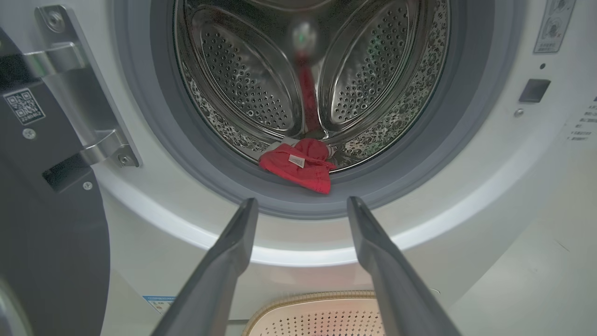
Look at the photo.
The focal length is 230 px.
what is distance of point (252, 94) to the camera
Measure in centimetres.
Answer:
50.8 centimetres
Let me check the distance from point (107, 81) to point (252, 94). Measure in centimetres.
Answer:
35.1 centimetres
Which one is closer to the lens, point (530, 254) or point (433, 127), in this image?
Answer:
point (433, 127)
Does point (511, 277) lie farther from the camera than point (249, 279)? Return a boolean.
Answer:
true
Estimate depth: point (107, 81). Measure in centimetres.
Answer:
17.4 centimetres
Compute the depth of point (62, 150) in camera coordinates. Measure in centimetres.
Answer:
15.2 centimetres
